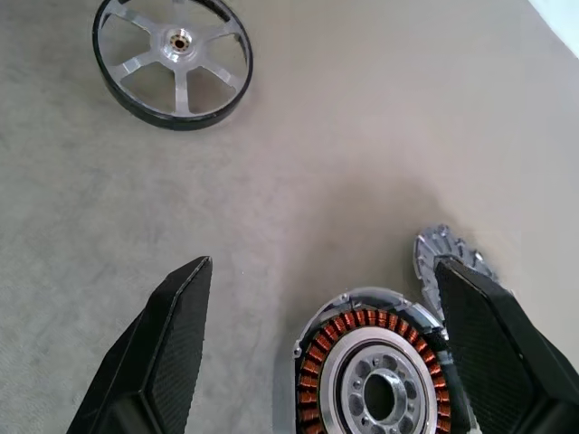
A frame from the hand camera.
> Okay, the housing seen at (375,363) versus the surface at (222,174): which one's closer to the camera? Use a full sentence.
In the depth comparison of the housing seen at (375,363) and the surface at (222,174), the closer one is the housing seen at (375,363).
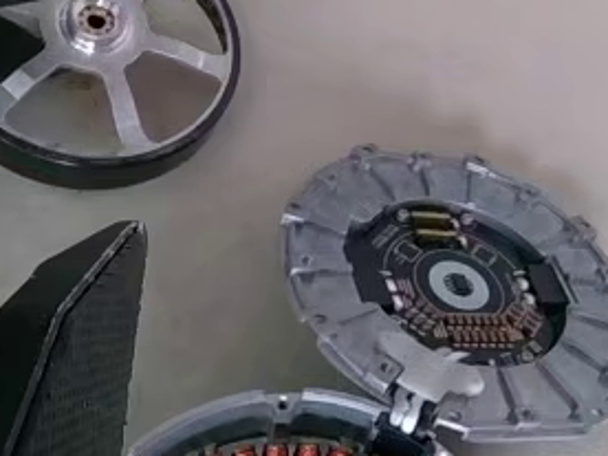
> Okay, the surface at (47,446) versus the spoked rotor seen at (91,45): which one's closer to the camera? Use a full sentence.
In the depth comparison of the surface at (47,446) and the spoked rotor seen at (91,45), the closer one is the surface at (47,446).
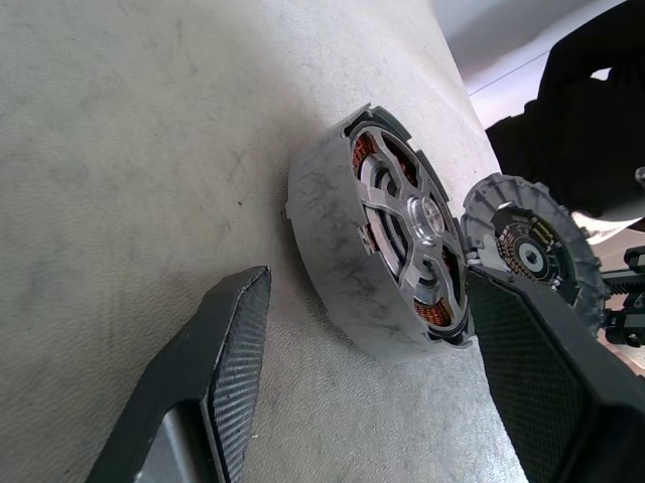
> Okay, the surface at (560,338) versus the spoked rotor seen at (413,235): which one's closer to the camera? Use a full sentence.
In the depth comparison of the surface at (560,338) and the spoked rotor seen at (413,235), the closer one is the surface at (560,338).
